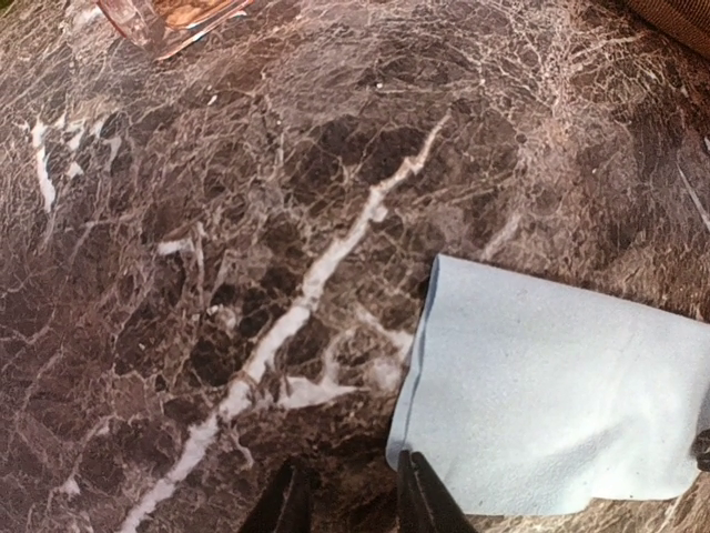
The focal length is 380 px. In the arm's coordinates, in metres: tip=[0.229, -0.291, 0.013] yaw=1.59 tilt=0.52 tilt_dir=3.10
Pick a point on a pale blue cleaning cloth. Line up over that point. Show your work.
Pale blue cleaning cloth: pixel (550, 396)
Spot straight below the gripper: (354, 465)
Error right in the image ≈ 0.058 m
Error up in the image ≈ 0.015 m
Image right, in the arm's axes = (cos(yaw), sin(yaw)) = (cos(1.59), sin(1.59)) = (-0.019, 1.000)
Image up, in the arm's axes = (-sin(yaw), cos(yaw)) = (-1.000, -0.019)
Move = error right × image right + error up × image up = 0.058 × (-0.019, 1.000) + 0.015 × (-1.000, -0.019) = (-0.016, 0.058) m
Goal = tip + move = (0.229, -0.291) + (-0.016, 0.058) = (0.213, -0.233) m
Distance to move = √((-0.016)² + 0.058²) = 0.060 m
Lined up before moving (within 0.02 m)? 0.060 ≥ 0.02, so no
